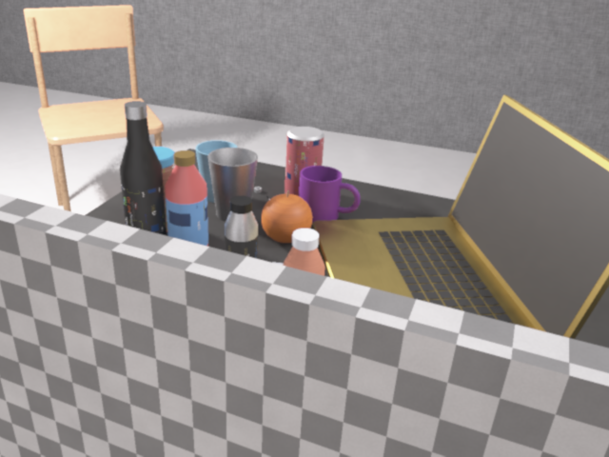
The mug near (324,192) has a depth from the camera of 38.6 inches.
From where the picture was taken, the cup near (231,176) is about 37.1 inches away.
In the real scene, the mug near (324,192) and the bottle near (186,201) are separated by 9.8 inches, point to point.
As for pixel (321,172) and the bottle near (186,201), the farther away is pixel (321,172).
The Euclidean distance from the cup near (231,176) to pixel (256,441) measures 28.1 inches.
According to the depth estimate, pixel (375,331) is 8.2 inches from the camera.
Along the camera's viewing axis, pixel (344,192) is 44.1 inches out.
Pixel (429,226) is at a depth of 39.2 inches.
